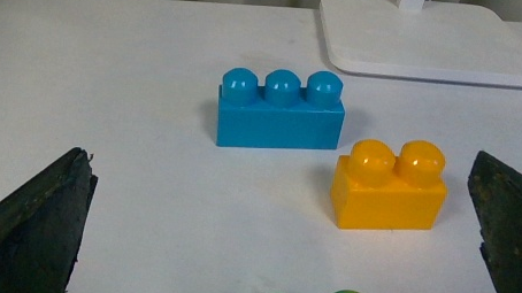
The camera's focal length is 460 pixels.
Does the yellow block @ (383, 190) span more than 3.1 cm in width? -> yep
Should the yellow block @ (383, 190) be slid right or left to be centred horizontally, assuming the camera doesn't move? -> left
